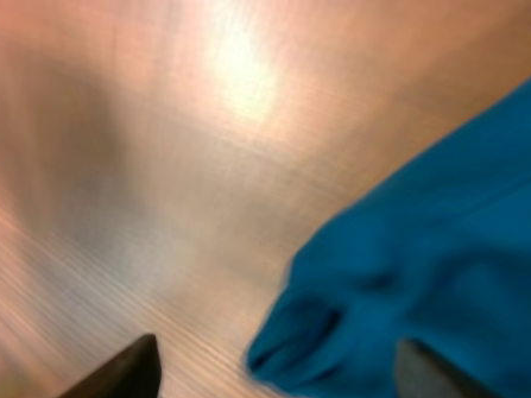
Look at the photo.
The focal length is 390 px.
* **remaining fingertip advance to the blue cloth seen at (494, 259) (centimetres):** 7.5
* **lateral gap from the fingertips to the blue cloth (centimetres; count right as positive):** 9.2
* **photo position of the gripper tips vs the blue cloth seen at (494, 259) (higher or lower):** lower
